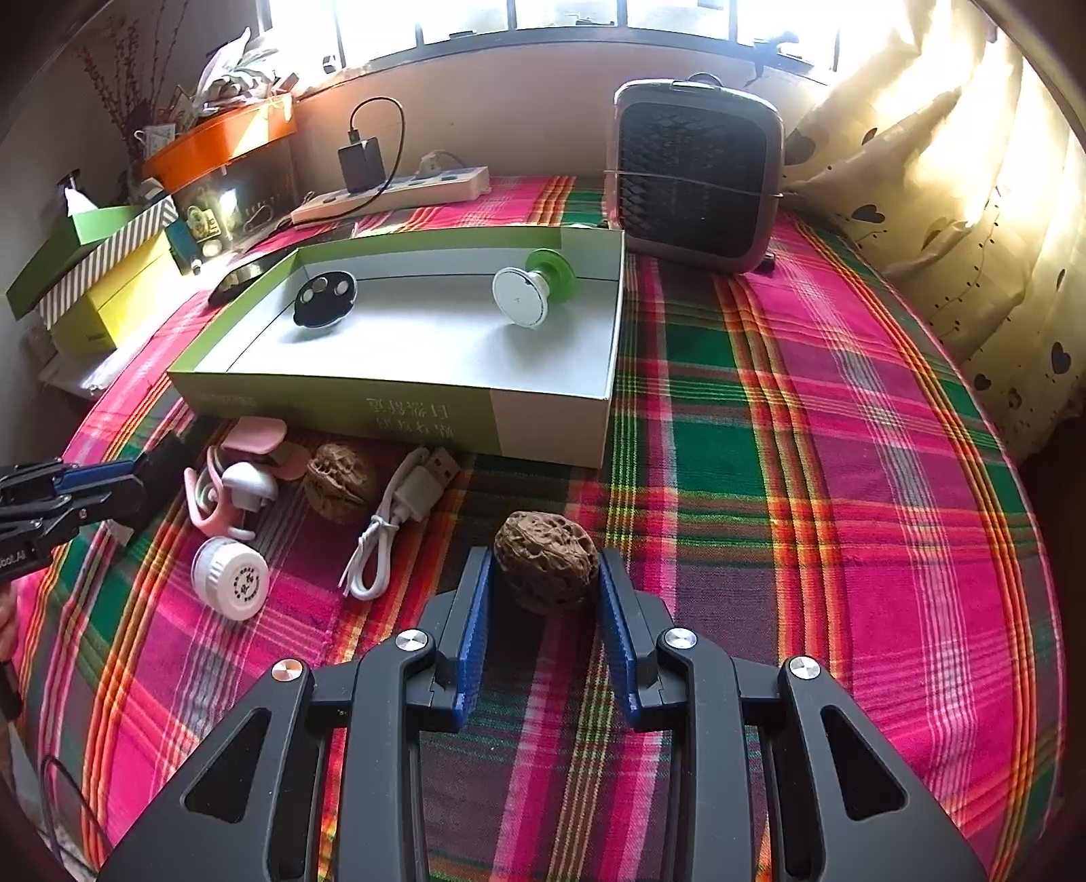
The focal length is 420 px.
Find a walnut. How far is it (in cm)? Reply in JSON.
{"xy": [544, 555], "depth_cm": 10.8}
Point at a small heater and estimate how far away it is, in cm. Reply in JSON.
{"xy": [696, 157], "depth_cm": 19.7}
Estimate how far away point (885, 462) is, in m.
0.148
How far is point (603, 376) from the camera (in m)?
0.185
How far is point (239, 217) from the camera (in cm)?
43.5
